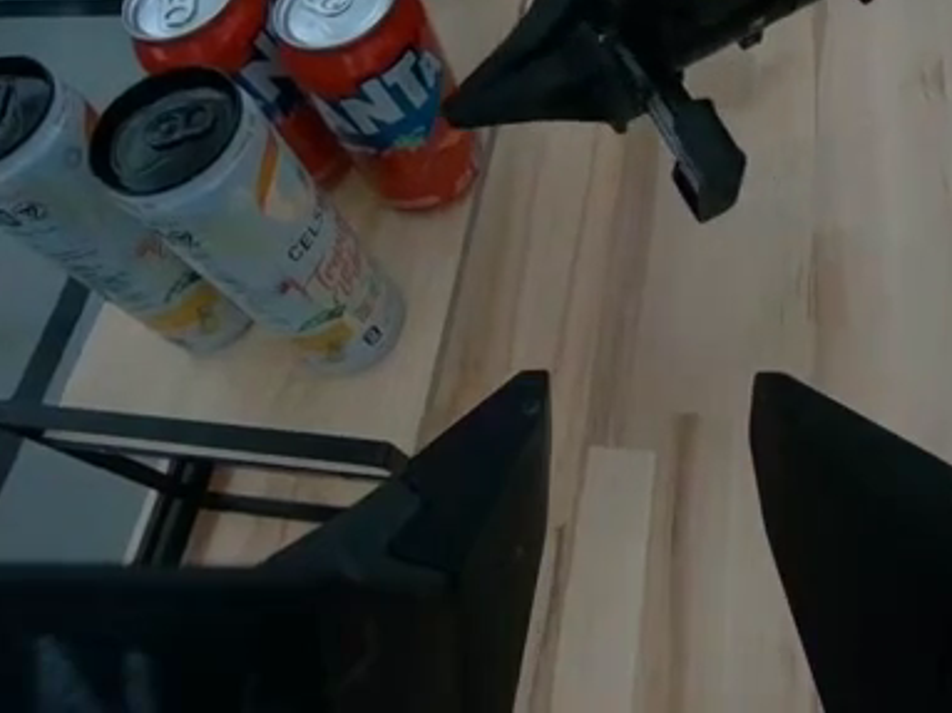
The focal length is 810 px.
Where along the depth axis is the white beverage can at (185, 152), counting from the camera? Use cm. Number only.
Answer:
26
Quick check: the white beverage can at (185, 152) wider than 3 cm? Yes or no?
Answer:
yes
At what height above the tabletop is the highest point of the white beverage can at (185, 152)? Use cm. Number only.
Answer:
30
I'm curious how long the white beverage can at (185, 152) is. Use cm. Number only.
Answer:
16
